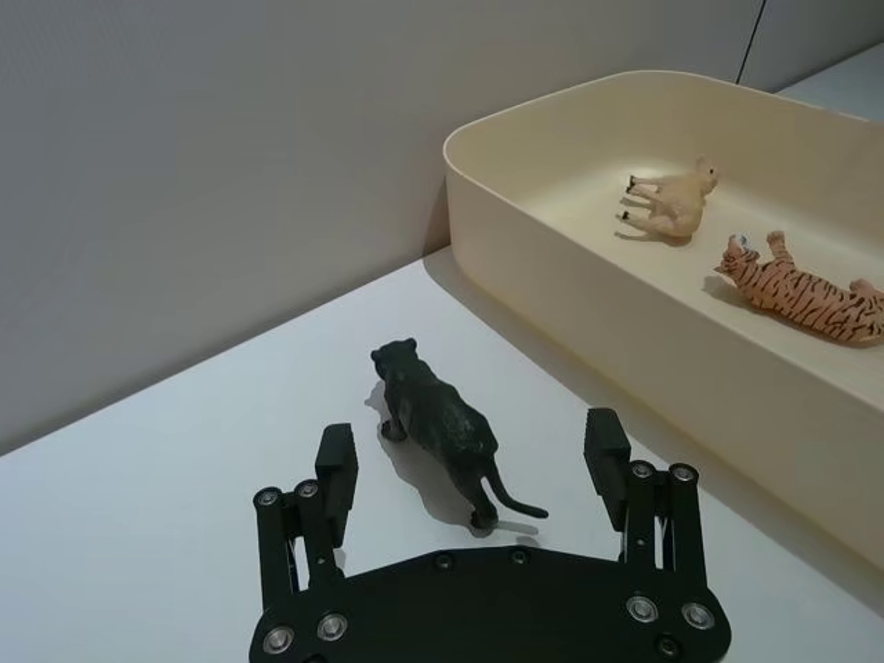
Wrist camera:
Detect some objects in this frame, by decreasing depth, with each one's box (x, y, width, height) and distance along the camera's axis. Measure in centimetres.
cream plastic bin: [445, 72, 439, 497]; 39.4 cm
beige lamb figurine: [617, 156, 101, 83]; 36.7 cm
orange tiger figurine: [714, 231, 170, 112]; 29.6 cm
black panther figurine: [370, 338, 178, 191]; 22.0 cm

